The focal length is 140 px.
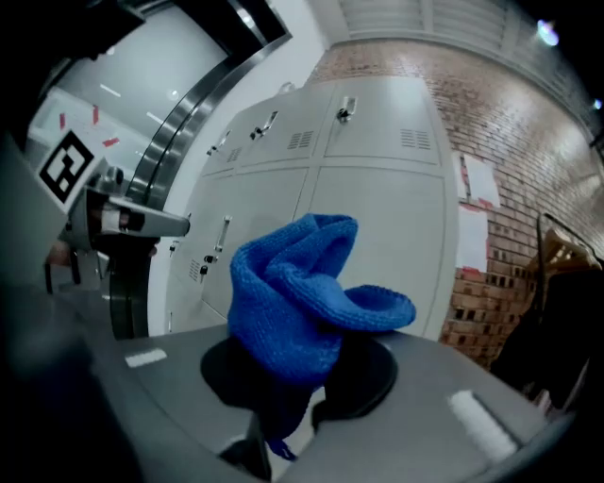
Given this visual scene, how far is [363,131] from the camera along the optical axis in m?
0.287

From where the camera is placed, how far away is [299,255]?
7.5cm

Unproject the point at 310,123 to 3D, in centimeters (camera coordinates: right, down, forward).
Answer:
(2.1, -36.0, 36.3)

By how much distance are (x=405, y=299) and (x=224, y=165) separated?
65.7 centimetres

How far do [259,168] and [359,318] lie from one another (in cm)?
45.1

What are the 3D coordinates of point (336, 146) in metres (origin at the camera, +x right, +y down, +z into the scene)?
(0.081, -0.230, 0.306)

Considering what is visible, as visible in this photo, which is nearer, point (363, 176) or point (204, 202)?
point (363, 176)

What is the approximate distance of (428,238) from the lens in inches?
7.74

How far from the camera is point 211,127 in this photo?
579mm

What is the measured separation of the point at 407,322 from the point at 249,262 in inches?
3.57

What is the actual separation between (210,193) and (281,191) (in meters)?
0.337

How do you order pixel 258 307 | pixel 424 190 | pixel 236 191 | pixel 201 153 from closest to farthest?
1. pixel 258 307
2. pixel 424 190
3. pixel 236 191
4. pixel 201 153

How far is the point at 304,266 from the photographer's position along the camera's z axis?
74 mm

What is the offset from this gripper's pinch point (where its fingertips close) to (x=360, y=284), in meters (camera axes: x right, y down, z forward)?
(0.105, 0.021, 0.120)

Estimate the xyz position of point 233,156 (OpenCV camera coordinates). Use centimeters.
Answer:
(-27.3, -33.3, 48.0)

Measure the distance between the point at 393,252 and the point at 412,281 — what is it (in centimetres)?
5.9

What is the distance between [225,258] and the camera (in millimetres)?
365

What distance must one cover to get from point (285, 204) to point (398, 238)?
24.3 centimetres

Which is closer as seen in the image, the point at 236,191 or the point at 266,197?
the point at 266,197

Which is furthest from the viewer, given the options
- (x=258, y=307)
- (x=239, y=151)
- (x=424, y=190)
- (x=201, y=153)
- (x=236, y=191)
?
(x=201, y=153)

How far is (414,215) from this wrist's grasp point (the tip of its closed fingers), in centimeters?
25.1

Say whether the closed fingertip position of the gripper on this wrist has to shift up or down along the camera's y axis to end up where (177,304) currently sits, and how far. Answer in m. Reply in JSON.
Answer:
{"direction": "down", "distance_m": 0.202}

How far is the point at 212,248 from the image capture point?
396mm

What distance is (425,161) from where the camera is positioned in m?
0.218

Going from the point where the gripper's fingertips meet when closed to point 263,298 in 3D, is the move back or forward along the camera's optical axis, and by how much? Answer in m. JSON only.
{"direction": "back", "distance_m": 0.046}

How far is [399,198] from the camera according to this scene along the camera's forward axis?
9.01 inches

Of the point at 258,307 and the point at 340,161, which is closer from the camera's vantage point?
the point at 258,307
